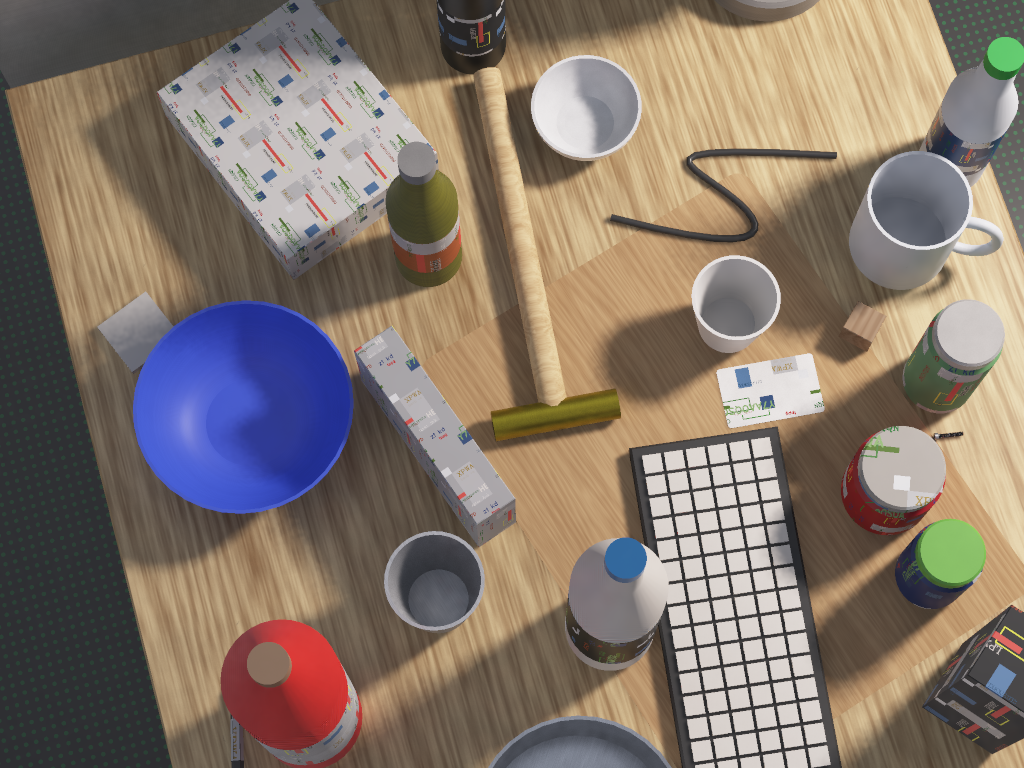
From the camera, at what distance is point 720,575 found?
1.835 m

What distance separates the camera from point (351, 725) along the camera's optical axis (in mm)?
1740

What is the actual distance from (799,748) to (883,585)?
0.160 metres

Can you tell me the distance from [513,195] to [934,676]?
0.552m

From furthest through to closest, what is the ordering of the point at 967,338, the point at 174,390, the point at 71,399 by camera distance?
1. the point at 71,399
2. the point at 174,390
3. the point at 967,338

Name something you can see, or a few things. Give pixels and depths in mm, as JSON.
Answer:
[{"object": "card", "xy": [770, 390], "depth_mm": 1892}, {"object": "tile", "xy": [136, 330], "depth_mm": 1904}]

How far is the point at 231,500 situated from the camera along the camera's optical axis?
6.025ft

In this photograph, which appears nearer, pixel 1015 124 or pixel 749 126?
pixel 749 126

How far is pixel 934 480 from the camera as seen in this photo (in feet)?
5.815

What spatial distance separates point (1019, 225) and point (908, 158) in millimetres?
902

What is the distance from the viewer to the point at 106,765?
2.524 m

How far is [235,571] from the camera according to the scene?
1.852 metres

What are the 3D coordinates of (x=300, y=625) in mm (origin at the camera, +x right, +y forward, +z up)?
(-156, 1600, -178)

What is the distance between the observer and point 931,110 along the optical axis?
196.3cm

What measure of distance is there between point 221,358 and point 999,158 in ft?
4.032

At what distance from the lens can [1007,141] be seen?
2727mm

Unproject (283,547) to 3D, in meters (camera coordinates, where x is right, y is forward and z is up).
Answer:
(-0.196, 1.858, -0.140)
